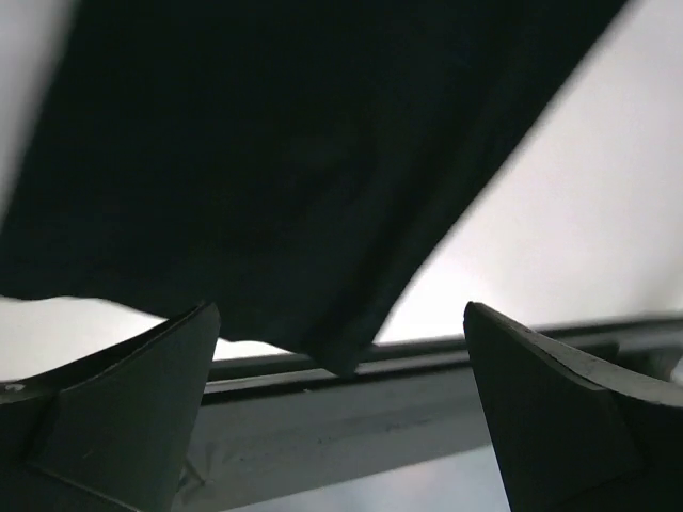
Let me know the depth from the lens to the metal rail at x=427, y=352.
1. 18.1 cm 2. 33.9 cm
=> 2
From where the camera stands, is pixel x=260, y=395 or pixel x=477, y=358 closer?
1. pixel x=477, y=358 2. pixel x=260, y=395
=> 1
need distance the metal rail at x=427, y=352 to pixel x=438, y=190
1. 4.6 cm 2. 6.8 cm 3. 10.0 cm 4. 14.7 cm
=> 4
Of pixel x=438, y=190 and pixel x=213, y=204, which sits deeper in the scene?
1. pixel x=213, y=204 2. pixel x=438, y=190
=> 2
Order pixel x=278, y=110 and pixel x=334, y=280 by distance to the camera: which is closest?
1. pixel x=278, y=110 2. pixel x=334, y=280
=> 1
